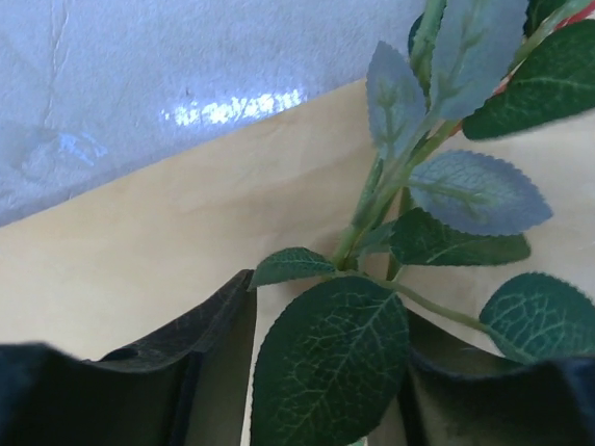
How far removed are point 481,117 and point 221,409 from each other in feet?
0.288

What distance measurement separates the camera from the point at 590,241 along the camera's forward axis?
0.128 metres

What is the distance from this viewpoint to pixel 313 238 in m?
0.153

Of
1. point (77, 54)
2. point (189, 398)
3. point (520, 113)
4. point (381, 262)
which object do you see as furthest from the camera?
point (77, 54)

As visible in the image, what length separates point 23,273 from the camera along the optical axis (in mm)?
197

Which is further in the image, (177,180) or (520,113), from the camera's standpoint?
(177,180)

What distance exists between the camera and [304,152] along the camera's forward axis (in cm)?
14.5

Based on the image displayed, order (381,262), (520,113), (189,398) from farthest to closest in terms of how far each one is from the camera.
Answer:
(381,262), (520,113), (189,398)

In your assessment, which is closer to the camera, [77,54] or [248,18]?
[248,18]

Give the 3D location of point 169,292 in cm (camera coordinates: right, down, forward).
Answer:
(-5.6, 3.0, 17.8)

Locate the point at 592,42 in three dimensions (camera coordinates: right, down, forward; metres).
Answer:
(0.063, -0.039, 0.085)

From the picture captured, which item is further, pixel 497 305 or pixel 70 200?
pixel 70 200

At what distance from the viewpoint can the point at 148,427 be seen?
5.4 cm

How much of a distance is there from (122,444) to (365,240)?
0.307 feet

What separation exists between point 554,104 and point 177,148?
0.128 m

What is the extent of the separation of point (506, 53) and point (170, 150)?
124 mm

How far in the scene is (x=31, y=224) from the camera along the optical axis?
17.8 centimetres

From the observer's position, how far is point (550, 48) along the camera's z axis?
0.292 ft

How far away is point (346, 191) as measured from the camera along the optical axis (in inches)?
5.72

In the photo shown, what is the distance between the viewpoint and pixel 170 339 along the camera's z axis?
0.274ft

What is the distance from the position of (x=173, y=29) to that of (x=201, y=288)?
3.98 inches

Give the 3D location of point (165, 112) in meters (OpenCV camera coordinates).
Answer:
(-0.051, -0.043, 0.161)

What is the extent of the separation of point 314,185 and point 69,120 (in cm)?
11.0
